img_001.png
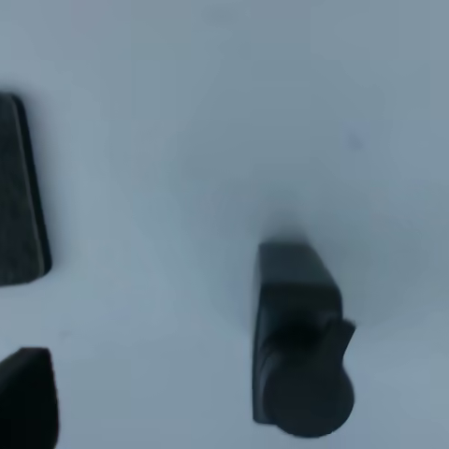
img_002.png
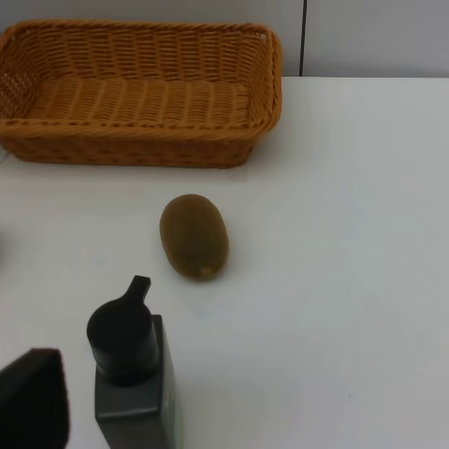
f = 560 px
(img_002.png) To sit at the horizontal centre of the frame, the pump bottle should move right.
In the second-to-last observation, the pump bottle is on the right.
